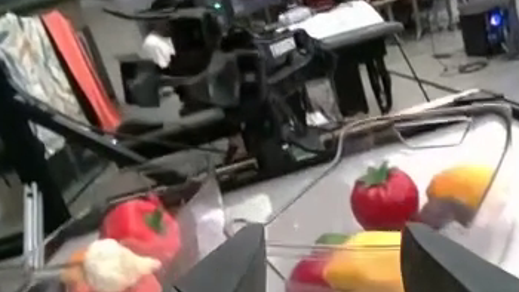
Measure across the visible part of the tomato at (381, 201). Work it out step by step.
Real size ≈ 6.3 cm
Edge pixels: (360, 223), (408, 175)
Size in the image = √((408 - 360)² + (223 - 175)²) = 68 px
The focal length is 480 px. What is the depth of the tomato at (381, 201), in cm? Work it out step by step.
Distance = focal length × real size / size in the image = 480 × 6.3 / 68 = 44.5 cm
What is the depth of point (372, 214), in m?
0.438
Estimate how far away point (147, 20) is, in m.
0.595
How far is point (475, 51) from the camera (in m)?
4.415
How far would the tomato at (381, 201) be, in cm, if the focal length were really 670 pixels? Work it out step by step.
Distance = focal length × real size / size in the image = 670 × 6.3 / 68 = 62.1 cm
